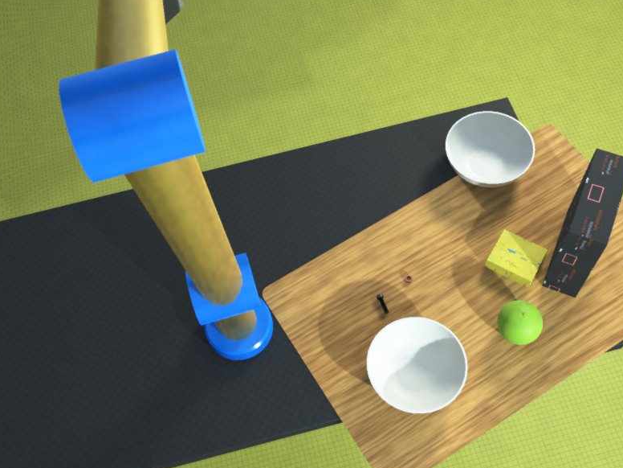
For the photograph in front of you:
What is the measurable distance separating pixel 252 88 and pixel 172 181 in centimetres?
198.8

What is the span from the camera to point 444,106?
8.323 ft

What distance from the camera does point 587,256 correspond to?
1.192m

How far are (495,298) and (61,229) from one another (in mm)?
836

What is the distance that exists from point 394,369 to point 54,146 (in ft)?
5.691

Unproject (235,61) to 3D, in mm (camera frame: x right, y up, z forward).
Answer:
(-274, 622, 2695)

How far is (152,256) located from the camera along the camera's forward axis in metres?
1.417

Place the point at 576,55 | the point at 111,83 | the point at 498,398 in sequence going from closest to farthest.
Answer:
the point at 111,83 < the point at 498,398 < the point at 576,55

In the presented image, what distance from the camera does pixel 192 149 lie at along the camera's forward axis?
0.627 m

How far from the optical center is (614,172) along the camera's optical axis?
3.935 ft

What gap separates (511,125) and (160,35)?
2.976ft

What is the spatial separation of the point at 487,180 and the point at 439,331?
13.40 inches

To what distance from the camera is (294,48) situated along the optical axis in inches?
106.50

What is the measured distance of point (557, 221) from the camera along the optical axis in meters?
1.393

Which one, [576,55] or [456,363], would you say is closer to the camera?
[456,363]

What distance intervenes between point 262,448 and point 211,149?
1.011 meters

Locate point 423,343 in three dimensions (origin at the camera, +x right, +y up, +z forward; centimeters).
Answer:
(19.3, -18.9, 128.7)

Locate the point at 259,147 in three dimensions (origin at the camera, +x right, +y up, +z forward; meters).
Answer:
(-0.174, 0.290, 2.508)

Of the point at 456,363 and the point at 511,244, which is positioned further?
the point at 511,244

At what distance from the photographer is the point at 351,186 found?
1.460 m

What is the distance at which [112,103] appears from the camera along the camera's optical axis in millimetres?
592

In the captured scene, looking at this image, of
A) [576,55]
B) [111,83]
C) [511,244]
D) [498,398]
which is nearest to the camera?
[111,83]
